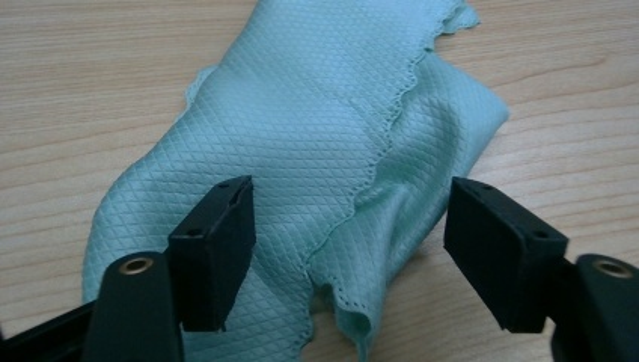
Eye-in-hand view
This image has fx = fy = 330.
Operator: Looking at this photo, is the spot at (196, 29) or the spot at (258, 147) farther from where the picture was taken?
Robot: As for the spot at (196, 29) and the spot at (258, 147), the farther away is the spot at (196, 29).
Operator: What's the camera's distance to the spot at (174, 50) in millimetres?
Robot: The estimated depth of the spot at (174, 50) from the camera is 151mm.
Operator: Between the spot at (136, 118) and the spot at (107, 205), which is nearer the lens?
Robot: Checking the spot at (107, 205) against the spot at (136, 118), the one with less depth is the spot at (107, 205).
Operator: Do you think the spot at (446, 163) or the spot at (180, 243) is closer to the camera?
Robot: Comparing the spot at (446, 163) with the spot at (180, 243), the nearer to the camera is the spot at (180, 243).
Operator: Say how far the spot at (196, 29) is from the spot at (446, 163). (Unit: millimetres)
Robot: The straight-line distance between the spot at (196, 29) and the spot at (446, 163) is 133mm.
